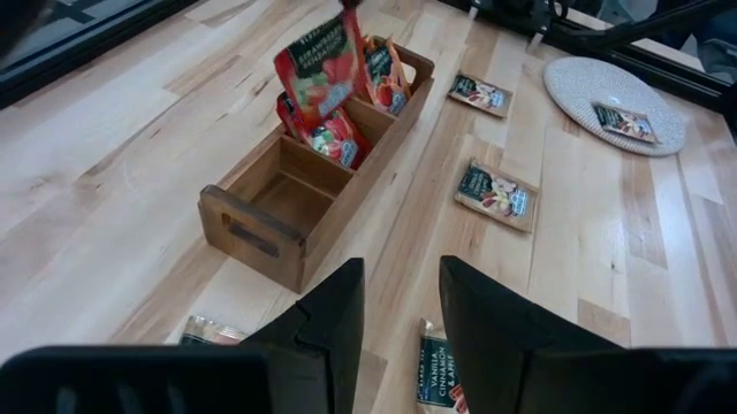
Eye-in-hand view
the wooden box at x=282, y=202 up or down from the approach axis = down
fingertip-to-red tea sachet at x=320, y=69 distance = 17.7 cm
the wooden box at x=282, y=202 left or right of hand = left
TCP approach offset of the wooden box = 18.3 cm
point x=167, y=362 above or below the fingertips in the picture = below
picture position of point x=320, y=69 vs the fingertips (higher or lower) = higher
